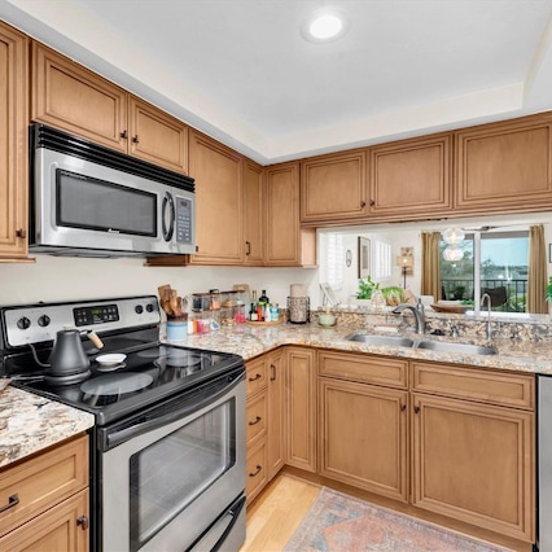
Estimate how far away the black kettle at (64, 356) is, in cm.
140.4
